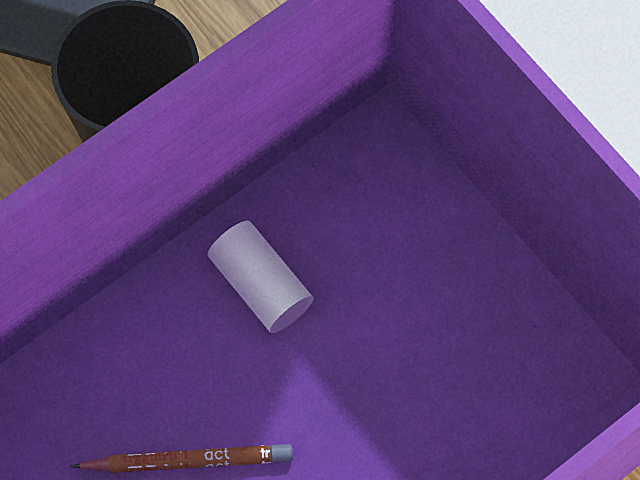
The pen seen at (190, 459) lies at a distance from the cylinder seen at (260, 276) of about 102 millimeters.
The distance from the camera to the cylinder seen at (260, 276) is 1016 millimeters.
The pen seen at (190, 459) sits 1001 millimeters from the camera.
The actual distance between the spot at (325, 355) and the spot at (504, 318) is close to 99 millimeters.
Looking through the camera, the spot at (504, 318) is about 1040 millimeters away.
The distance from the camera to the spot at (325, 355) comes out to 1032 millimeters.
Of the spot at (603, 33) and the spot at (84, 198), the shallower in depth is the spot at (84, 198).
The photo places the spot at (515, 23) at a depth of 2153 millimeters.
